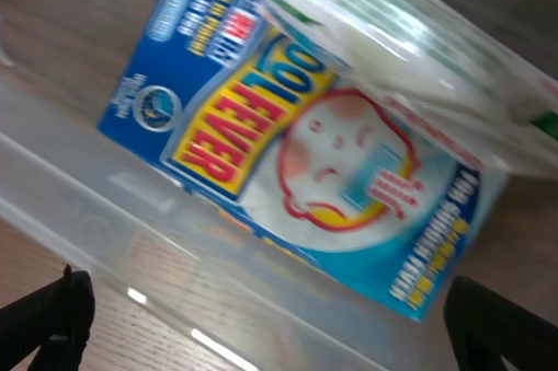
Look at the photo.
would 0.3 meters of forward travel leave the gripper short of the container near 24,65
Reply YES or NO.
NO.
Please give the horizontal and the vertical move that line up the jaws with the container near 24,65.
0.143 meters to the left, 0.043 meters up.
